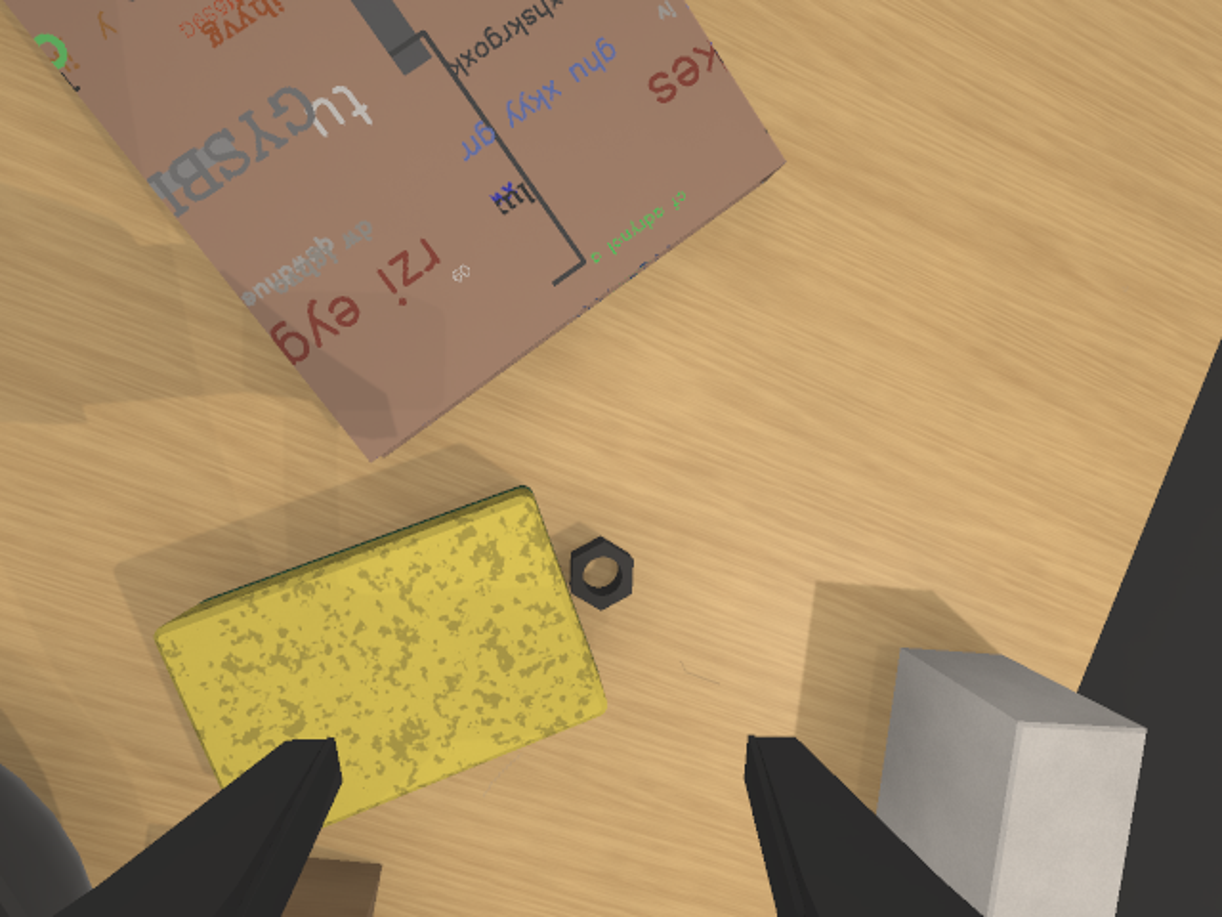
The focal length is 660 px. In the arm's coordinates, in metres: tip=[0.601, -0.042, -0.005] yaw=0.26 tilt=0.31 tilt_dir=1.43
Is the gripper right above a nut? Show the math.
Nut: at (610, 589)
Where the gripper would land: (533, 604)
Gap right in the picture ≈ 0.025 m
Gap up in the picture ≈ -0.003 m
Picture right, in the arm's axes = (cos(yaw), sin(yaw)) = (cos(0.26), sin(0.26)) = (0.966, 0.257)
Picture up, in the arm's axes = (-sin(yaw), cos(yaw)) = (-0.257, 0.966)
Move = gap right * picture right + gap up * picture up = 0.025 * (0.966, 0.257) + (-0.003) * (-0.257, 0.966) = (0.025, 0.004) m
New position = tip + move = (0.601, -0.042) + (0.025, 0.004) = (0.626, -0.038) m
Distance to move = sqrt(0.025^2 + 0.004^2) = 0.025 m
Lined up (within 0.02 m)? 0.025 >= 0.02, so no
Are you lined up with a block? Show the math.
Block: at (1009, 784)
Where the gripper would land: (533, 604)
Gap right in the picture ≈ 0.127 m
Gap up in the picture ≈ -0.046 m
Picture right, in the arm's axes = (cos(yaw), sin(yaw)) = (cos(0.26), sin(0.26)) = (0.966, 0.257)
Picture up, in the arm's axes = (-sin(yaw), cos(yaw)) = (-0.257, 0.966)
Move = gap right * picture right + gap up * picture up = 0.127 * (0.966, 0.257) + (-0.046) * (-0.257, 0.966) = (0.135, -0.012) m
New position = tip + move = (0.601, -0.042) + (0.135, -0.012) = (0.736, -0.054) m
Distance to move = sqrt(0.135^2 + (-0.012)^2) = 0.136 m
Lined up (within 0.02 m)? 0.136 >= 0.02, so no
